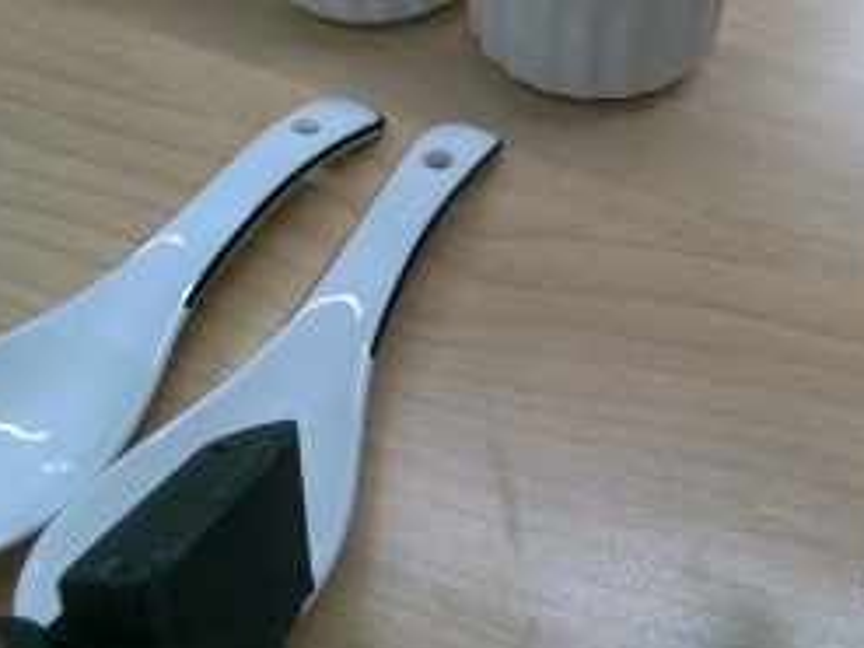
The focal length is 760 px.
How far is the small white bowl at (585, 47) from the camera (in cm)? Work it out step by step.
Real size ≈ 5.3 cm
Edges: (484, 49), (708, 49)
Size in the image = 708 − 484 = 224 px
Distance = focal length × real size / size in the image = 760 × 5.3 / 224 = 18.0 cm
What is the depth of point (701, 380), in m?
0.147
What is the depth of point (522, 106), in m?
0.183
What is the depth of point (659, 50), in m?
0.169
